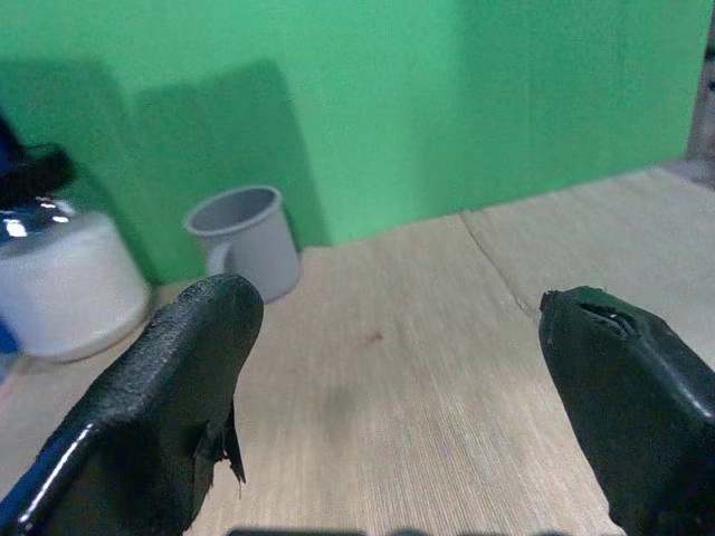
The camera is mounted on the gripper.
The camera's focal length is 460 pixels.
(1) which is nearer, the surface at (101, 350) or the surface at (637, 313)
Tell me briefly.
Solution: The surface at (637, 313).
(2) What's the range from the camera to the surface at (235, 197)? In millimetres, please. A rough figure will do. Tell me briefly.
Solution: Approximately 437 mm.
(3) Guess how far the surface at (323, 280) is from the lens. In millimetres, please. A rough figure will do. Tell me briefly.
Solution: The surface at (323, 280) sits about 433 mm away.
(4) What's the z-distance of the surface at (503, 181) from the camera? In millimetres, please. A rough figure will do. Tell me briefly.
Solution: The surface at (503, 181) sits about 477 mm away.
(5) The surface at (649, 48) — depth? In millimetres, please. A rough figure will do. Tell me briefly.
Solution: I'd estimate 419 mm.
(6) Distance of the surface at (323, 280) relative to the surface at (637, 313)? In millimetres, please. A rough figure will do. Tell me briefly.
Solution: Straight line: 365 mm.
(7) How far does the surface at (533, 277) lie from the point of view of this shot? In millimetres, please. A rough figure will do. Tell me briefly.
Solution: Maybe 379 mm.
